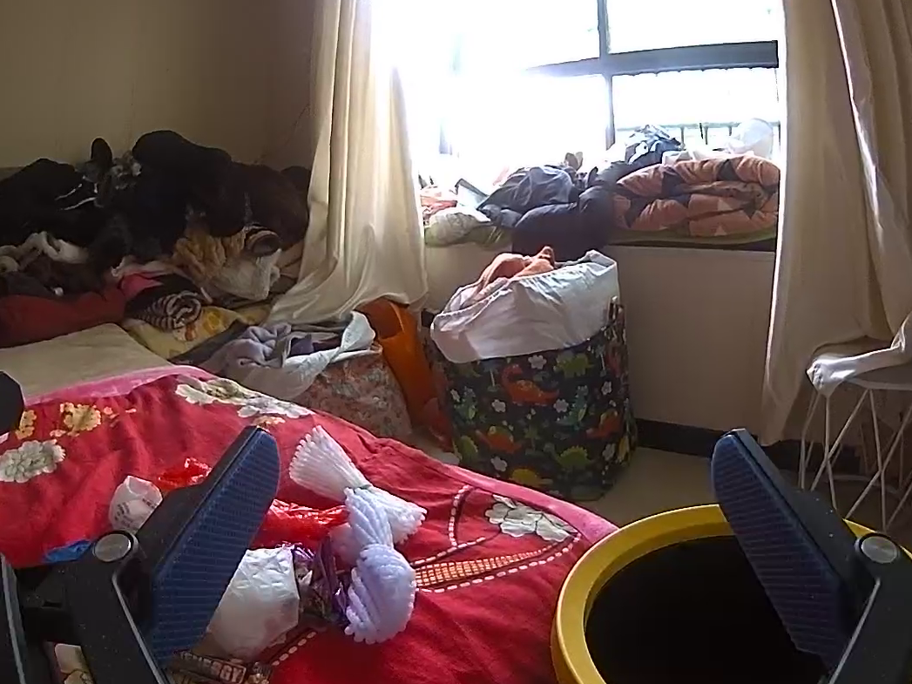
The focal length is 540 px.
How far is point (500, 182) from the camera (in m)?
2.002
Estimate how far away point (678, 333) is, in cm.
151.6
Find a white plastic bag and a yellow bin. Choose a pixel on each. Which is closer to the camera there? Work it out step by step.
White plastic bag: pixel (555, 308), depth ≈ 128.3 cm
Yellow bin: pixel (681, 671), depth ≈ 36.3 cm
Depths: 36.3 < 128.3
Closer to the camera: yellow bin
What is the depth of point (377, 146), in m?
1.932
